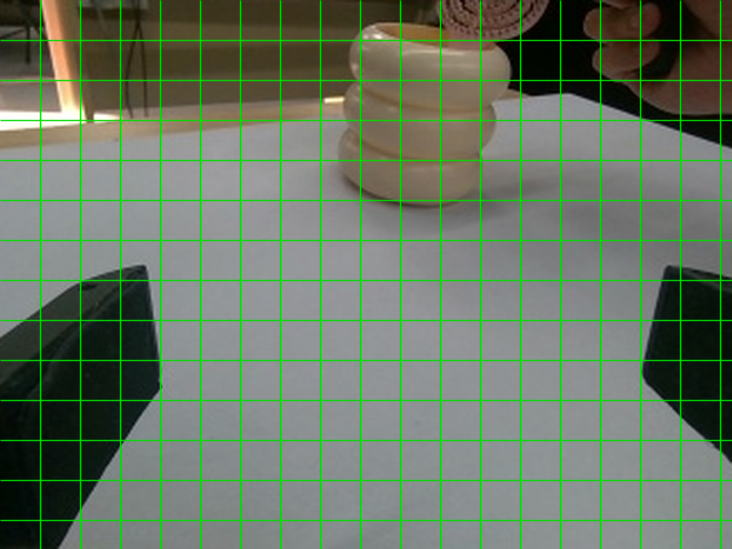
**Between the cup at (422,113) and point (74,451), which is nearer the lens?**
Point (74,451)

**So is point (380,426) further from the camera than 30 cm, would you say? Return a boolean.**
False

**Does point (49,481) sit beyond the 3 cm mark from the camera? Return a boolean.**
True

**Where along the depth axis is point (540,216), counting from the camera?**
About 34.8 cm

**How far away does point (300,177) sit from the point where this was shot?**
About 34.7 cm

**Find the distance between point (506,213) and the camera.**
About 34.5 cm

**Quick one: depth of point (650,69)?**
About 30.9 cm

